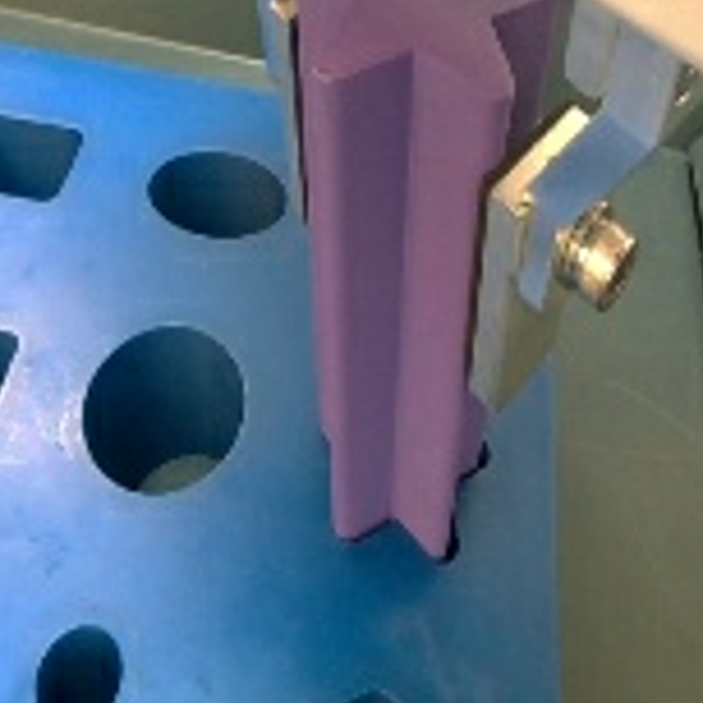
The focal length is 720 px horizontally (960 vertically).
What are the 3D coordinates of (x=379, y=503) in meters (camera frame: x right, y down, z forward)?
(0.007, 0.027, 0.166)

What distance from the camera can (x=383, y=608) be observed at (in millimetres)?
163

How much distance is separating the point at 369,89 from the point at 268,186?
14.4 centimetres

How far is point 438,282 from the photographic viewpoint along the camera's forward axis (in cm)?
12.6

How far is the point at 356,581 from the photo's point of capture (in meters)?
0.166

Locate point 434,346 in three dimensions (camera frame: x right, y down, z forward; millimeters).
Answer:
(16, -1, 135)

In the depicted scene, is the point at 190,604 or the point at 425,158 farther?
the point at 190,604

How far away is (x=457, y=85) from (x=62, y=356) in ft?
0.450

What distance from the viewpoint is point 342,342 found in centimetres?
13.6

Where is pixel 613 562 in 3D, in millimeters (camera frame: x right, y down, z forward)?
(88, 53, 234)

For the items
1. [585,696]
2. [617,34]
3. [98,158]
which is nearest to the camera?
[617,34]

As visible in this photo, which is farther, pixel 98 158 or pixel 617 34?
pixel 98 158

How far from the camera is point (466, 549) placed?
0.171 m

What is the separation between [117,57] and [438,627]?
0.907 feet

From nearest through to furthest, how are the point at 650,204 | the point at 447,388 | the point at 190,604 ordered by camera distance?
the point at 447,388, the point at 190,604, the point at 650,204

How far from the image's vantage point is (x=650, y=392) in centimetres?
27.0

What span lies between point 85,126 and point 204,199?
0.043 metres

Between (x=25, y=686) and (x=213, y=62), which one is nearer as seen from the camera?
(x=25, y=686)

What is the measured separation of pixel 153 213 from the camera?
232 millimetres

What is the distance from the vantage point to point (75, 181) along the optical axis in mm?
237

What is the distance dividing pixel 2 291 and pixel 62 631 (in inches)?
3.49

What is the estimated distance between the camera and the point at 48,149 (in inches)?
10.08

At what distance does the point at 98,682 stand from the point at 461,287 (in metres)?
0.110
